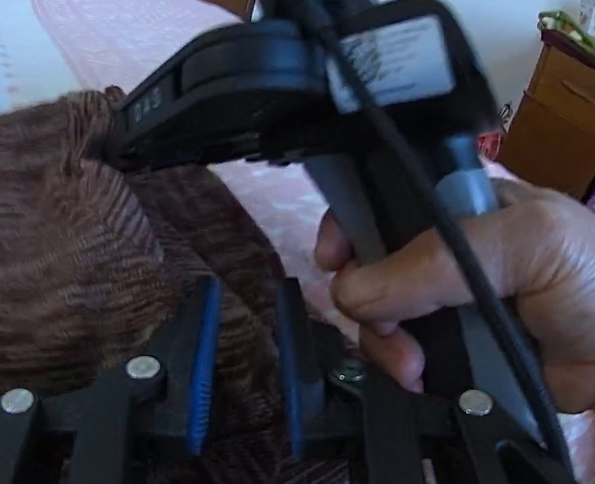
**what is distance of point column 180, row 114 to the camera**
10.4 cm

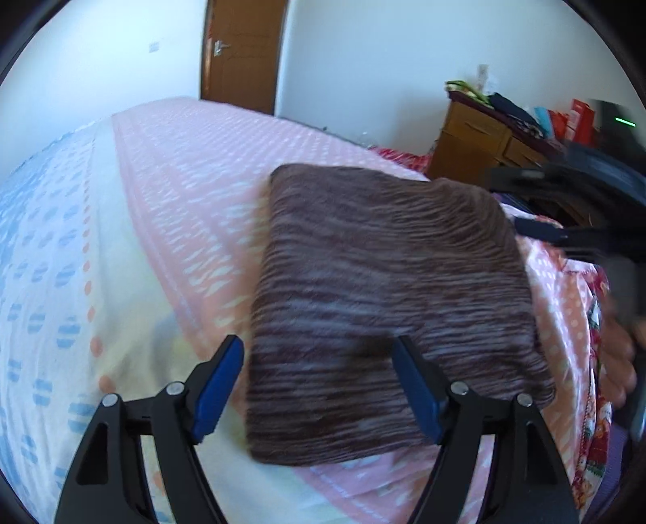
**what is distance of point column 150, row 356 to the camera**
12.0 cm

